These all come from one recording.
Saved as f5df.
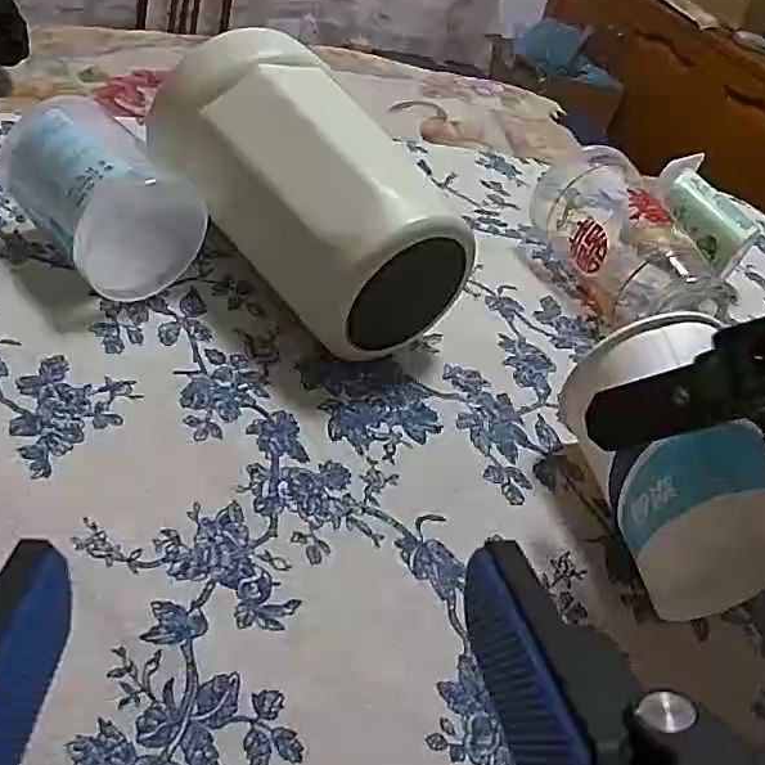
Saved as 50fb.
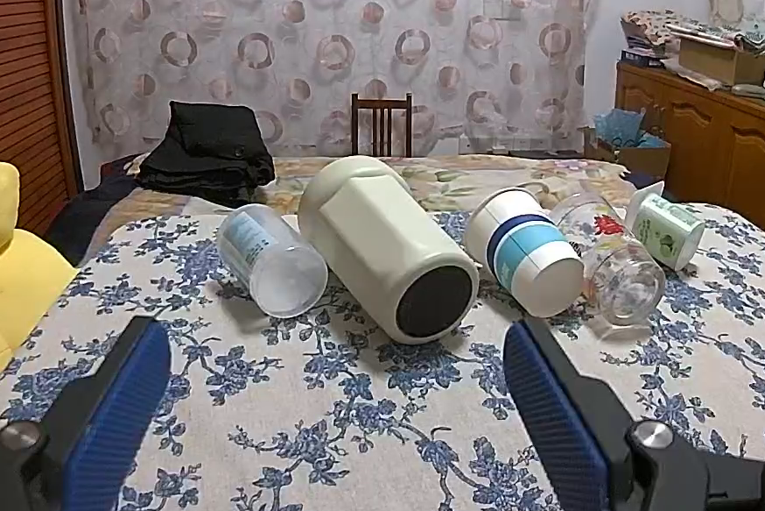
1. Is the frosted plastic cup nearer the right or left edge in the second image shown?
right
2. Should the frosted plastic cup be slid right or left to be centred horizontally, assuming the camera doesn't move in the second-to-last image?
right
